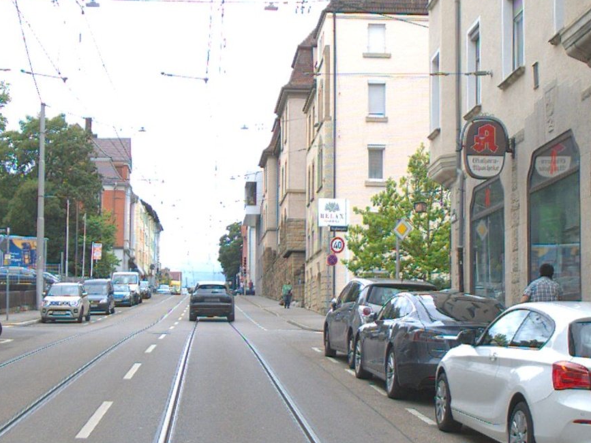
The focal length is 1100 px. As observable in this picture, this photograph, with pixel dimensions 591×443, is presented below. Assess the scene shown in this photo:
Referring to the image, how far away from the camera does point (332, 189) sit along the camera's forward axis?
57523 mm

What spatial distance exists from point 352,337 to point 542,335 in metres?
10.3

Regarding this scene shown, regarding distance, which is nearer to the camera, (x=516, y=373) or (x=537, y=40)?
(x=516, y=373)

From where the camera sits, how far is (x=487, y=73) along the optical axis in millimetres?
24448

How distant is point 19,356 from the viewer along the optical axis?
20243 millimetres

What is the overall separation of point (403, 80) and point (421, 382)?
4510 cm

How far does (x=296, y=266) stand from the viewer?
254ft

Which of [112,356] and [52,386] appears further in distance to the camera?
[112,356]

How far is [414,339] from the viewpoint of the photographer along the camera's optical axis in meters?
14.5

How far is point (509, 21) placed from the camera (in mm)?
23409

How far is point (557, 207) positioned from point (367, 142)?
123 feet

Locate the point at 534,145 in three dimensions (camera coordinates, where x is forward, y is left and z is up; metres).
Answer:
(21.22, -4.52, 1.37)

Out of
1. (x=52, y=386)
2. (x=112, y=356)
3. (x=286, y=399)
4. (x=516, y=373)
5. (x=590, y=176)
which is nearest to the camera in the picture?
(x=516, y=373)

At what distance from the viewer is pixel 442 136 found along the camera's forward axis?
1090 inches

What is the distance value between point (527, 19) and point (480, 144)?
8.02 feet

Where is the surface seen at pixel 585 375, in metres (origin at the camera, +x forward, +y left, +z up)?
(8.82, -2.29, -1.17)

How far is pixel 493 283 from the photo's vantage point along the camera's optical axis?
84.2ft

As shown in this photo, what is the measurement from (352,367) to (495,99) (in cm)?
716

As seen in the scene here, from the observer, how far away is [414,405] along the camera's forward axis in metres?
14.0

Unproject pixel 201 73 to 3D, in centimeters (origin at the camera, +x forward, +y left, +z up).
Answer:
(2384, 203, 303)

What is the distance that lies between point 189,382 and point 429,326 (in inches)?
145

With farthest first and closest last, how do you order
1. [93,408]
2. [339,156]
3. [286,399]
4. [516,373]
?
[339,156] > [286,399] > [93,408] > [516,373]

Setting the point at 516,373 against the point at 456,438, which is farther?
the point at 456,438
